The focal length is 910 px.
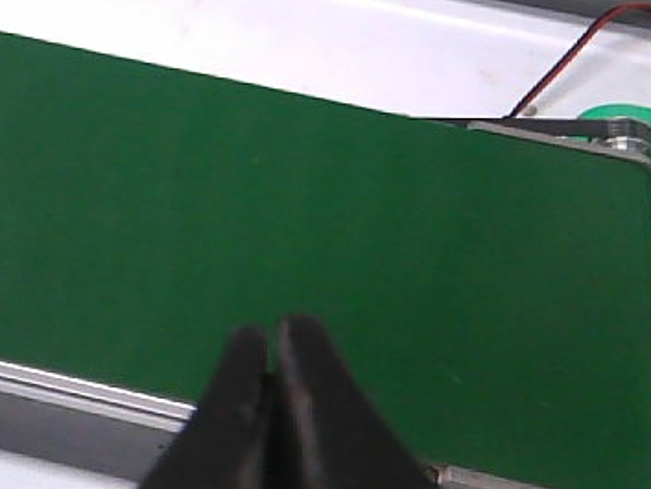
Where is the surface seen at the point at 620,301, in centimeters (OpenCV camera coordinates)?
(10.6, 2.0, 34.1)

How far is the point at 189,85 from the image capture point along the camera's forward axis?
0.376m

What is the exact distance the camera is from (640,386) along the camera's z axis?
321 millimetres

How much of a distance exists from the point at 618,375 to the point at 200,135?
0.177m

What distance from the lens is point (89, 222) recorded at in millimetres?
329

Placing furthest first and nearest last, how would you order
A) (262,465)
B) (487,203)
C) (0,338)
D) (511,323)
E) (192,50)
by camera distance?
(192,50) → (487,203) → (511,323) → (0,338) → (262,465)

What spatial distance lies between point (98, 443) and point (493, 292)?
150mm

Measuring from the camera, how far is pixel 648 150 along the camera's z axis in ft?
1.276

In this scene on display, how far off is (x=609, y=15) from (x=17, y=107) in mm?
332

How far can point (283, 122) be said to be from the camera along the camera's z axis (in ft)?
1.218

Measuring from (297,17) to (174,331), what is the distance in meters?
0.262

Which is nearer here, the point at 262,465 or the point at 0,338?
the point at 262,465

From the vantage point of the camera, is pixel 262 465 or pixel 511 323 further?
pixel 511 323

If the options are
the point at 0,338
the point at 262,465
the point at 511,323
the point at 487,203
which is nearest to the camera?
the point at 262,465

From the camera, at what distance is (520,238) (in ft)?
1.157

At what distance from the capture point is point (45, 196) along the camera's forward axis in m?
0.333

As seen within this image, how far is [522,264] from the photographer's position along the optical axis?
34.6 cm

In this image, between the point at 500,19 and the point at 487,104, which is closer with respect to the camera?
the point at 487,104

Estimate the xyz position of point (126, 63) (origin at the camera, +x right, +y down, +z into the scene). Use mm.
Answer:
(-85, -77, 378)

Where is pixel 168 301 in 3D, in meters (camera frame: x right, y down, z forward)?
(-0.054, 0.020, 0.315)

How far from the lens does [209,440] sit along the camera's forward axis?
0.085 m

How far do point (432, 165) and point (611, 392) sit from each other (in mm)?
108

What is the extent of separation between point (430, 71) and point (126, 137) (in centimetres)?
20.8
